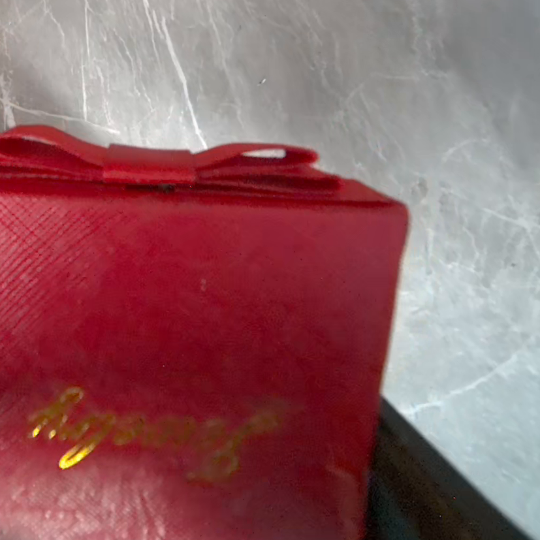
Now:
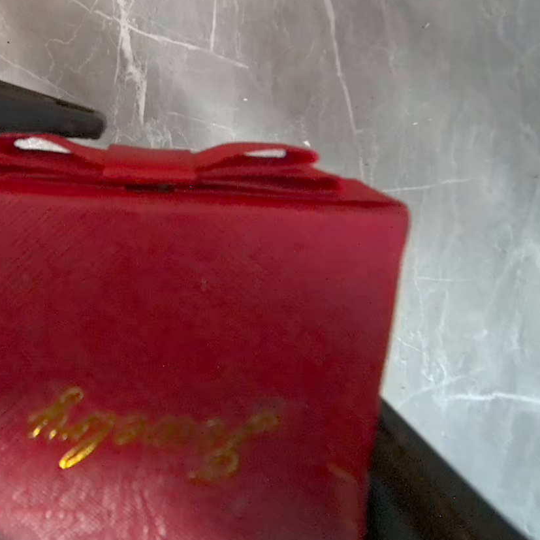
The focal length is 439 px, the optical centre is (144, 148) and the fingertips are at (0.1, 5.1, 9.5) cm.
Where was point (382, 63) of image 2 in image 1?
[232, 118]
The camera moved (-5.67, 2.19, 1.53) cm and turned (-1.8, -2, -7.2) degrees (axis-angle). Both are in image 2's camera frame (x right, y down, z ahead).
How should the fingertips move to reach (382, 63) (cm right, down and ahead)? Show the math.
Match in image 1: (232, 118)
Lens distortion: small
Without the rotation = (232, 118) rotated by (1.8, 2, 7.2) degrees = (252, 116)
Parallax in x = 252 - 382 = -130 px
Pixels from centre = 252 - 144 = 108 px
Depth = (focal length * move right - pixels from centre * move ahead) / parallax = (439 * (-5.67) - 108 * 1.53) / (-130) = (-2489.13 - 165.24) / (-130) = -2654.37 / (-130) = 20.4 cm
Right of the camera ≈ 11.0 cm
Down from the camera ≈ -3.7 cm
From the fingertips = (right, down, depth) - fingertips = (11.0, -3.7, 20.4) - (0.1, 5.1, 9.5) = (10.9, -8.8, 10.9) cm
Between the fingers? no
